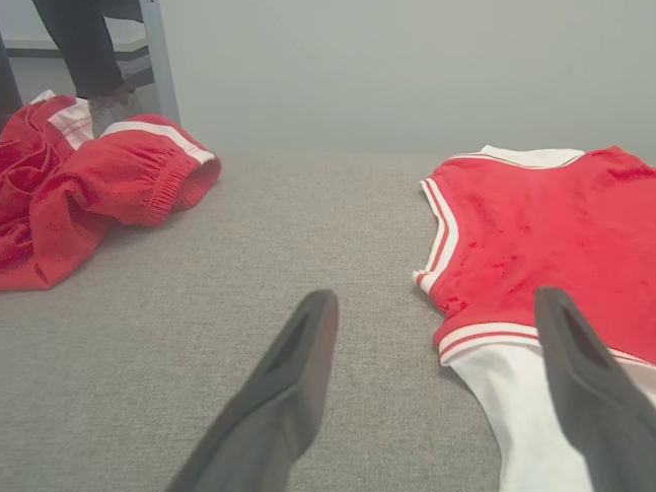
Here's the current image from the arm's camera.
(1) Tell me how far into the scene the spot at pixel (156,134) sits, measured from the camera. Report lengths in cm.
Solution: approximately 43.8 cm
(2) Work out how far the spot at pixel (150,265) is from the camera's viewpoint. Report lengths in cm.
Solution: approximately 35.5 cm
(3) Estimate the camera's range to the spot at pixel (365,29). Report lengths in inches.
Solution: approximately 31.0 in
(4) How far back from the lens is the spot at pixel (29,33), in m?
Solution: approximately 3.006 m
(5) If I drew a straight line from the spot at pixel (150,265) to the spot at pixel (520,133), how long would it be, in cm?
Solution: approximately 67.5 cm
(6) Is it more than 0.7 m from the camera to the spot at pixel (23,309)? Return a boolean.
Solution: false
